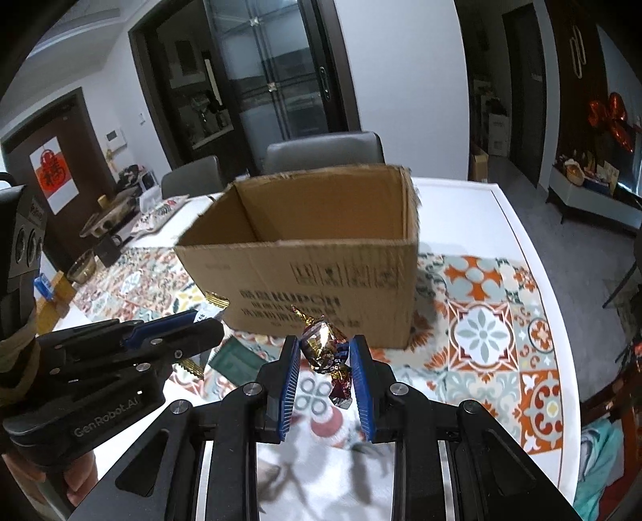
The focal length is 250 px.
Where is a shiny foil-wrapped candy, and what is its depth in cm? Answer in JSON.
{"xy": [324, 344], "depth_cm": 11.2}
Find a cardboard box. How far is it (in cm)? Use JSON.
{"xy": [340, 243], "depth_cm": 16.5}
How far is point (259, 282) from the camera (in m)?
0.218
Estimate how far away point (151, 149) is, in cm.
152.4
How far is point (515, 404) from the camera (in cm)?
17.4
